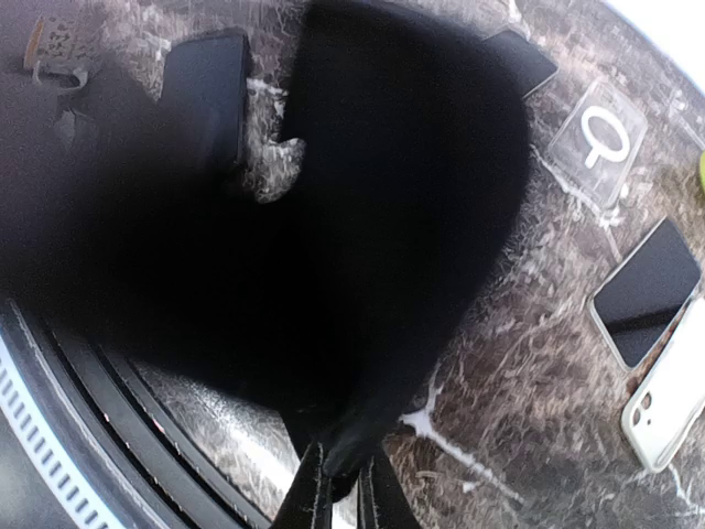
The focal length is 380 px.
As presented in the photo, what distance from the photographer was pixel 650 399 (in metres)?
0.22

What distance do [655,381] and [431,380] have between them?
0.649 ft

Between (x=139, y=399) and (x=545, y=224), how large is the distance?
314 mm

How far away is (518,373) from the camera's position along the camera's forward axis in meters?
0.23

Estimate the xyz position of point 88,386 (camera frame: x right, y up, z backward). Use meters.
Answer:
(-0.177, -0.084, -0.213)

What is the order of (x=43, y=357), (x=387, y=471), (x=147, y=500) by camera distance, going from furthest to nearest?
(x=43, y=357), (x=147, y=500), (x=387, y=471)

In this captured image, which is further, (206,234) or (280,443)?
(206,234)

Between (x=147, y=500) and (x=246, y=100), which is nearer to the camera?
(x=147, y=500)

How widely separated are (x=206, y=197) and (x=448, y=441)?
230 mm

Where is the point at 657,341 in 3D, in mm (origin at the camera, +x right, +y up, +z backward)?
(254, -61, -227)

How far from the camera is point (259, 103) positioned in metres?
0.28

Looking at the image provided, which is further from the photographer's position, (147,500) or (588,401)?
(588,401)

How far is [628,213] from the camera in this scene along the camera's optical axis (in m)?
0.26

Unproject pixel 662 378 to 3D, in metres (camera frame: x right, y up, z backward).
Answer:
(0.261, -0.092, -0.221)

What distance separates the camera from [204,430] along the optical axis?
21.1cm

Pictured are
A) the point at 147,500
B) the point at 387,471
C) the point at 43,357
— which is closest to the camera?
the point at 387,471

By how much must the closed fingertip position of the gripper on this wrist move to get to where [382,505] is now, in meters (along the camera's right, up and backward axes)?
(0.008, 0.005, 0.030)

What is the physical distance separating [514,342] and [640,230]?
17.0cm

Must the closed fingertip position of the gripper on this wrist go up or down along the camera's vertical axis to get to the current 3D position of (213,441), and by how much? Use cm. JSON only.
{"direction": "down", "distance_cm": 5.8}

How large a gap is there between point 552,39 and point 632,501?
1.488ft

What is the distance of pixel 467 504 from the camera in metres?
0.20

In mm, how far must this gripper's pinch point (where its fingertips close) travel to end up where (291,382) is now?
131

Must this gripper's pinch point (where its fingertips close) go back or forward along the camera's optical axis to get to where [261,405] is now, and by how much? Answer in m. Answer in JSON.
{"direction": "forward", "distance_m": 0.123}

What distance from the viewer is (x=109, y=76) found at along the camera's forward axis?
0.28 metres

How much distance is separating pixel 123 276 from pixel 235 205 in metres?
0.10

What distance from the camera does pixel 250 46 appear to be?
0.29 meters

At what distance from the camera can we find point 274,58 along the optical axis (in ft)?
0.95
